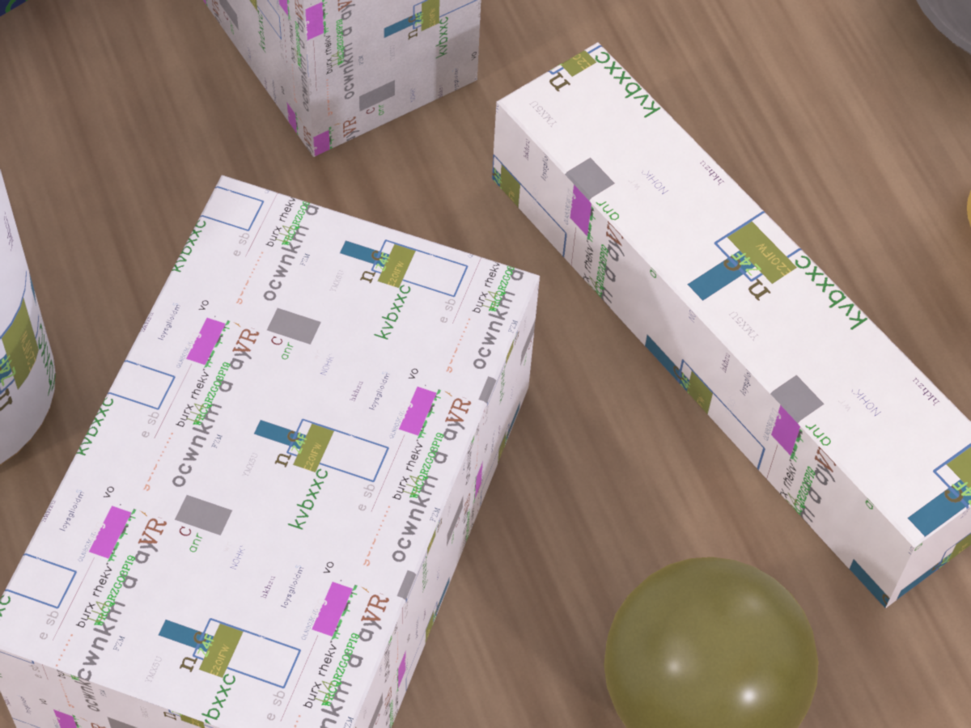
Out of the spot at pixel <120, 676> and the spot at pixel <846, 285>, closest to the camera is the spot at pixel <120, 676>.
Out of the spot at pixel <704, 223> and the ball near <710, 650>, closest to the camera is the ball near <710, 650>.
Out of the spot at pixel <677, 276> and the spot at pixel <90, 694>, closest to the camera is the spot at pixel <90, 694>.
The segment joining the box near <741, 320> and the ball near <710, 650> has a length of 11.0 centimeters.
The distance between the lens and the box near <741, 320> is 60.3 centimeters.
Seen from the camera, the spot at pixel <765, 564> lies at a depth of 61.0 centimeters.
In the real scene, the spot at pixel <120, 676> and the spot at pixel <846, 285> are separated by 26.7 centimeters, point to point.
